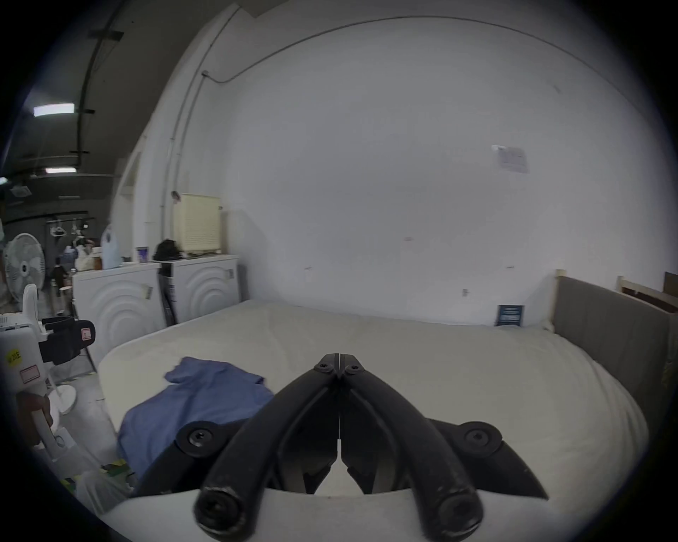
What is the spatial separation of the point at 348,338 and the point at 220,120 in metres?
2.547

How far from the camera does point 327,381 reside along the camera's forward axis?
85 millimetres

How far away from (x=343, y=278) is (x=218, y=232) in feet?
3.793

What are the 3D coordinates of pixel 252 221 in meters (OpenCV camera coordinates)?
(-0.711, -0.414, 1.516)

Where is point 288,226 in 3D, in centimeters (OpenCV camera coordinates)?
(-36.1, -32.0, 138.0)

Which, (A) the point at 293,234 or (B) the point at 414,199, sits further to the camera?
(A) the point at 293,234

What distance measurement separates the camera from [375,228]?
3.758 ft

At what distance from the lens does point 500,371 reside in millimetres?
491

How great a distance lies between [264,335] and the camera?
2.773 feet

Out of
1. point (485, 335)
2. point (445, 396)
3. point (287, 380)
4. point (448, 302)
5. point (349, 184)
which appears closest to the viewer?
point (445, 396)

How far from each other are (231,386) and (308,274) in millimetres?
944

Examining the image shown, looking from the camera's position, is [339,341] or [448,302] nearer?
[339,341]

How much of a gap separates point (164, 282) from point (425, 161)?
1757 millimetres

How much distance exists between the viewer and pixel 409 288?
1.105 meters

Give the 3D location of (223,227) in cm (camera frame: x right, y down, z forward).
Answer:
(-109.1, -41.3, 166.5)

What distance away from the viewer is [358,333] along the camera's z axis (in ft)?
2.985

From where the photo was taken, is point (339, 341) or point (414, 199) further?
point (414, 199)

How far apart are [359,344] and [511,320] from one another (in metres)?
0.930

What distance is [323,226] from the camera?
1274 millimetres

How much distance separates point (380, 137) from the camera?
105.6cm

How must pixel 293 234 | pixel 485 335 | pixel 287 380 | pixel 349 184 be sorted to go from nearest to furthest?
pixel 287 380 < pixel 485 335 < pixel 349 184 < pixel 293 234

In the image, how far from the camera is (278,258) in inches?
56.80

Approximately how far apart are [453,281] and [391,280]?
1.189ft
